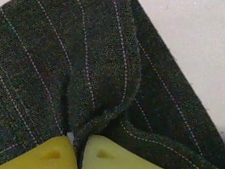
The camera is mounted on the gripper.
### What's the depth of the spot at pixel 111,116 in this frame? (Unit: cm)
around 9.9 cm

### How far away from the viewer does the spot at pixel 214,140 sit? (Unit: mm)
around 104 mm

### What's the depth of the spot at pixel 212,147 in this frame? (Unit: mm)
around 104 mm

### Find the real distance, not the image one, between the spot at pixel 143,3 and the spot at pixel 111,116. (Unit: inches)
around 6.7 in

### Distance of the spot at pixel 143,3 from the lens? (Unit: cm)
around 24.9 cm

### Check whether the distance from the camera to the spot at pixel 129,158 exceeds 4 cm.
yep

